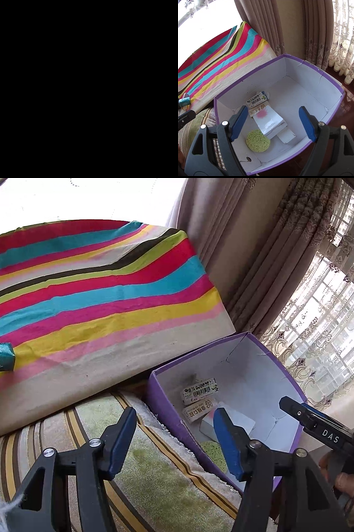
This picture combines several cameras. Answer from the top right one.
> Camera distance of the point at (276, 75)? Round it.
33 centimetres
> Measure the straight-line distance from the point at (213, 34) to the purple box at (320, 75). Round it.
84 centimetres
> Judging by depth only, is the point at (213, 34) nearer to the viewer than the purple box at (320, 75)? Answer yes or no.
no
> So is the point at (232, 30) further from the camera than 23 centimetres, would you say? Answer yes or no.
yes
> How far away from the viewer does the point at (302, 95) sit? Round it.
28 centimetres
